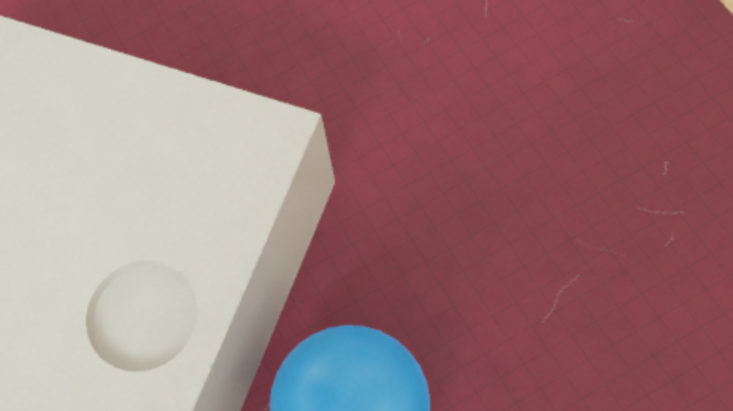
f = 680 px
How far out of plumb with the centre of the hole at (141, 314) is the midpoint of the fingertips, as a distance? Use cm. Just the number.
9.8
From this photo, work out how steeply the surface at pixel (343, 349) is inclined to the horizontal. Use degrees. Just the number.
34
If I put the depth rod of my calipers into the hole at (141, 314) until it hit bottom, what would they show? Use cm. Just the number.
0.5
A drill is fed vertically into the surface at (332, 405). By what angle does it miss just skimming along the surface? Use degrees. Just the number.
81
